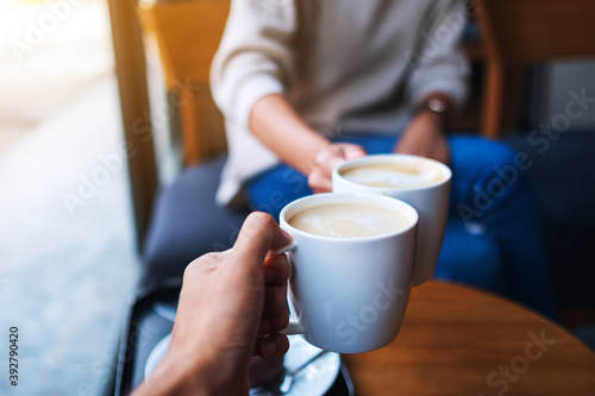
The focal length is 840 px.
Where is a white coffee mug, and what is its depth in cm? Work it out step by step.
Position in the image: (350, 278)
Edges: (343, 352), (358, 194)
Size in the image = √((358 − 343)² + (352 − 194)²) = 159 px
Real size ≈ 10.2 cm
Depth = focal length × real size / size in the image = 840 × 10.2 / 159 = 53.9 cm
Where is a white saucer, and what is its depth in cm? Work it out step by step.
Position in the image: (293, 359)
Edges: (150, 354), (338, 371)
Size in the image = √((338 − 150)² + (371 − 354)²) = 189 px
Real size ≈ 14.3 cm
Depth = focal length × real size / size in the image = 840 × 14.3 / 189 = 63.6 cm
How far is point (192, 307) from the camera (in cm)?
52.7
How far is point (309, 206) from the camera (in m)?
0.591
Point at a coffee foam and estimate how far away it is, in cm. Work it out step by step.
Position in the image: (349, 220)
Edges: (288, 220), (409, 221)
Size in the image = √((409 − 288)² + (221 − 220)²) = 121 px
Real size ≈ 8.3 cm
Depth = focal length × real size / size in the image = 840 × 8.3 / 121 = 57.6 cm
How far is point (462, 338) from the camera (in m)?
0.700
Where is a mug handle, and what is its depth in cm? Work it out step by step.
Position in the image: (292, 310)
Edges: (285, 246), (293, 334)
Size in the image = √((293 − 285)² + (334 − 246)²) = 88 px
Real size ≈ 5.9 cm
Depth = focal length × real size / size in the image = 840 × 5.9 / 88 = 56.3 cm
